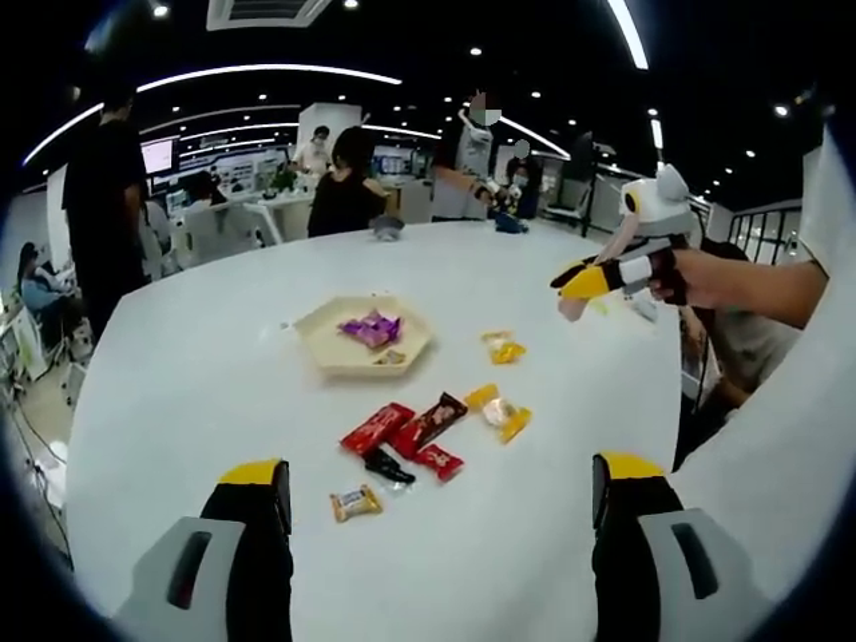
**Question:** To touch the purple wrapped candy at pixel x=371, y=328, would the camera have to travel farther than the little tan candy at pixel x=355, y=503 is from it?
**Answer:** yes

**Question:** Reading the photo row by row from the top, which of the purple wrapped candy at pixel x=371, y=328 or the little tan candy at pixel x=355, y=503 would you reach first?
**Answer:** the purple wrapped candy

